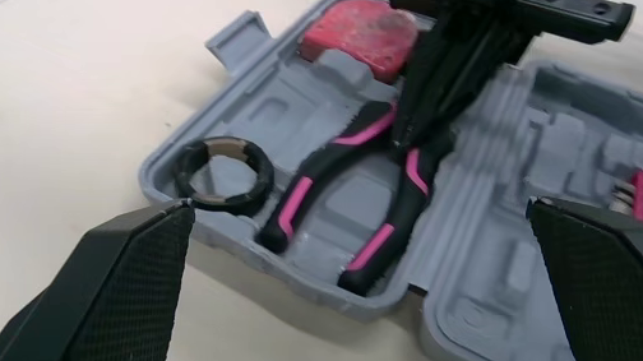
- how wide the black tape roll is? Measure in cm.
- 4.2 centimetres
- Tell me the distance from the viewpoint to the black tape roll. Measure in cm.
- 20.8 centimetres
